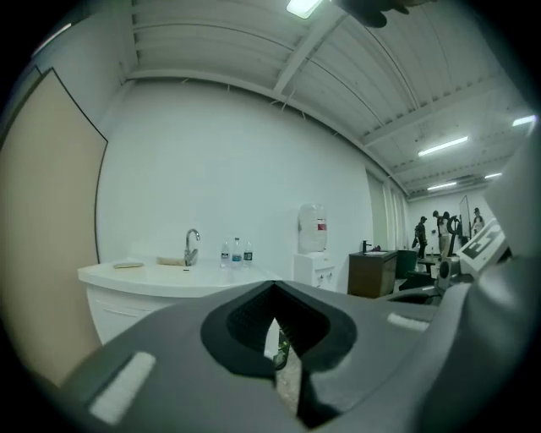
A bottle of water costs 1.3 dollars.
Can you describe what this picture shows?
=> A wide-angle view of a white room with a counter and sink along the wall, some plastic bottles, a water dispenser, and people in the background, with part of a gripper in the foreground.
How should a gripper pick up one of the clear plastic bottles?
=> Grip it gently around the middle and keep it upright so it isn't crushed or tipped over.
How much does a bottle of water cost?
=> 1.3 dollars
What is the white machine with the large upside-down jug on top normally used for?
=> Dispensing drinking water
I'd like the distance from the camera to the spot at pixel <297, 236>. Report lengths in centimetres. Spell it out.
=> one hundred twenty-nine centimetres
